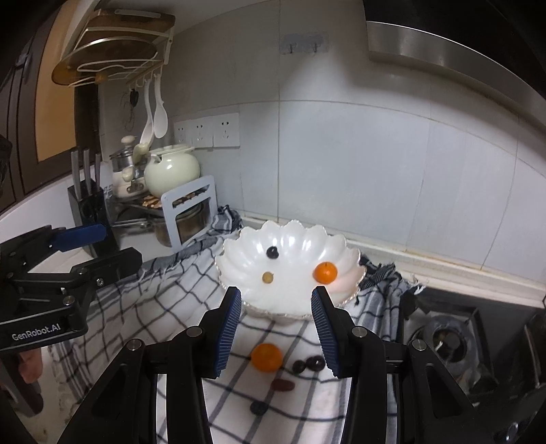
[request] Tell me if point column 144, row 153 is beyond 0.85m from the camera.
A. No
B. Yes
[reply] A. No
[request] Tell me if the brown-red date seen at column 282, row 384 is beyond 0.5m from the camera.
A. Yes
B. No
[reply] B. No
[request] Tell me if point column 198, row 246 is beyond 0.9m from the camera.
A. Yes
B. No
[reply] B. No
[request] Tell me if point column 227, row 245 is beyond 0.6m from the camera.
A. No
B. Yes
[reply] A. No
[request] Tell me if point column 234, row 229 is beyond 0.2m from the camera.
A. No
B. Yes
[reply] B. Yes
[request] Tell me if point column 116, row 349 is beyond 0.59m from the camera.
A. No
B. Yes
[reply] A. No
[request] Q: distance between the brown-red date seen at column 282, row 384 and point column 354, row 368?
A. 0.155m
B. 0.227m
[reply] B. 0.227m
